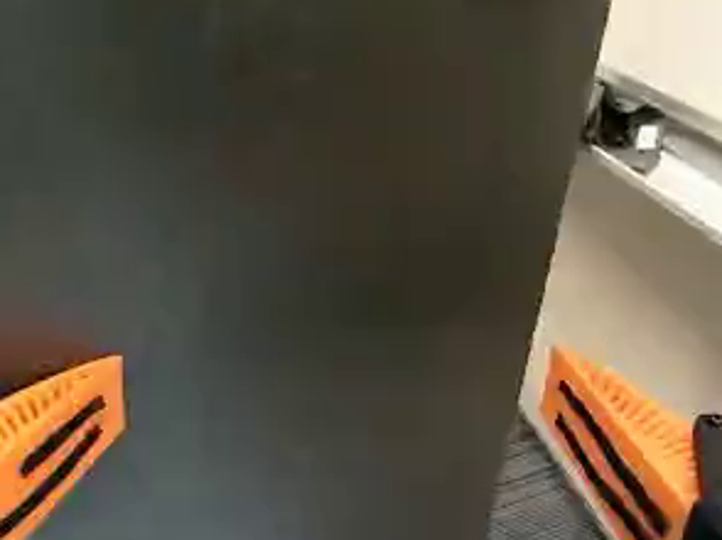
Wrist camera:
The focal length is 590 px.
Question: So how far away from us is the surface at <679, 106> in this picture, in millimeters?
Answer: 630

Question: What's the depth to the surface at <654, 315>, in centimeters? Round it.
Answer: 90

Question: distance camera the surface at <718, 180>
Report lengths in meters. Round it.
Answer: 0.60

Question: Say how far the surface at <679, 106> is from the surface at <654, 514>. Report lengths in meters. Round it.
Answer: 0.61

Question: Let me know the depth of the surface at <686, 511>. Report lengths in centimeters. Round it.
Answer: 12

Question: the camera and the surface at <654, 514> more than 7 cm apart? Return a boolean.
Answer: True

